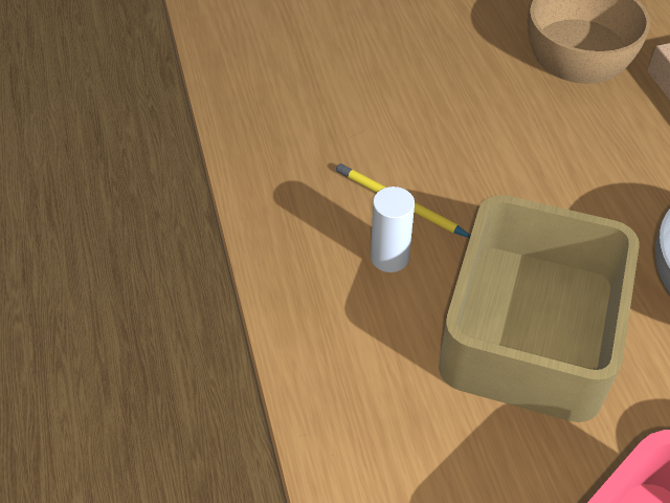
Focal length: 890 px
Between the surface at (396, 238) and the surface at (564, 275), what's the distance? 5 inches.
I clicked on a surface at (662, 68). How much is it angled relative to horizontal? 90°.
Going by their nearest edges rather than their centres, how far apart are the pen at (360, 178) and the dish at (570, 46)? 8 inches.
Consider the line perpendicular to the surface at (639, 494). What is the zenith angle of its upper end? 1°.
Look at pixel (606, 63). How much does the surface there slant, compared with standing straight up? 8°.
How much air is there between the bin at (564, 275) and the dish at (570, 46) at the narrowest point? 8 inches.
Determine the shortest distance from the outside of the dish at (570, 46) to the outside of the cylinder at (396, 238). 10 inches.
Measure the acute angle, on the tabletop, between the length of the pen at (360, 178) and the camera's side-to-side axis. 36°.
